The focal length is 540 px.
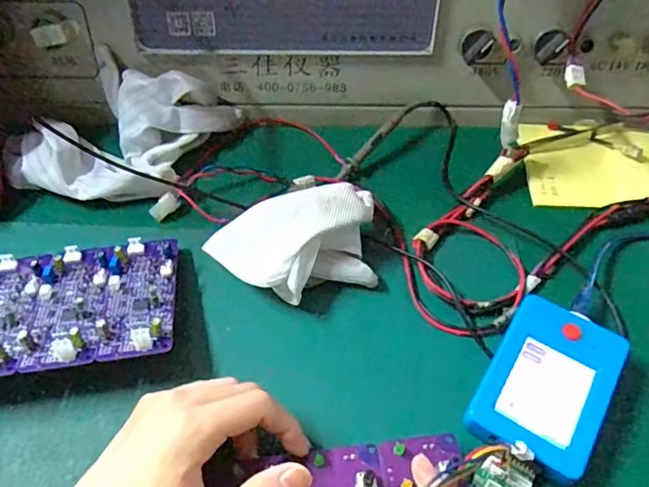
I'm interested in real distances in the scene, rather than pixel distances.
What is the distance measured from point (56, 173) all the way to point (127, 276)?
0.131 metres

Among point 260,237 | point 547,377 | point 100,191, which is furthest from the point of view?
point 100,191

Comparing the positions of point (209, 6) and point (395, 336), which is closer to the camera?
point (395, 336)

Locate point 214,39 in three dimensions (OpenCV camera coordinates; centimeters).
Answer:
(-9.7, -17.9, 47.4)

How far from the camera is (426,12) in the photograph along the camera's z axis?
456mm

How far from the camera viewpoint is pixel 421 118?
505mm

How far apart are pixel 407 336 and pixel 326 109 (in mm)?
235

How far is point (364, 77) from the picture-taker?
0.492 meters

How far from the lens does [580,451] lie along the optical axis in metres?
0.318

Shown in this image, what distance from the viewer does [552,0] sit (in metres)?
0.448

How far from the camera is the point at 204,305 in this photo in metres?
0.398

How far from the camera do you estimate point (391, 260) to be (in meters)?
0.422

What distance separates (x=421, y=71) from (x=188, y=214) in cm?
24.1

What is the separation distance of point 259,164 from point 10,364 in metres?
0.257

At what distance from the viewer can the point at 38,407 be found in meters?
0.355

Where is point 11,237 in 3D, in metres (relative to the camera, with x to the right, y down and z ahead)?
(-0.258, -0.005, 0.437)

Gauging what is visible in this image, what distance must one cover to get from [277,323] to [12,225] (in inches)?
9.67

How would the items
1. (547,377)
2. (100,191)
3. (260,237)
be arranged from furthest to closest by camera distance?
(100,191) > (260,237) > (547,377)

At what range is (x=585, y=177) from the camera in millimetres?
479

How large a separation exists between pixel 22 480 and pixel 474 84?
0.464 meters

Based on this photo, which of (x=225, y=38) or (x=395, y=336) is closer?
(x=395, y=336)

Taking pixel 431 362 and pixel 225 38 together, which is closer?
pixel 431 362

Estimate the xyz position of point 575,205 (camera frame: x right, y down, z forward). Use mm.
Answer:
(209, -31, 460)
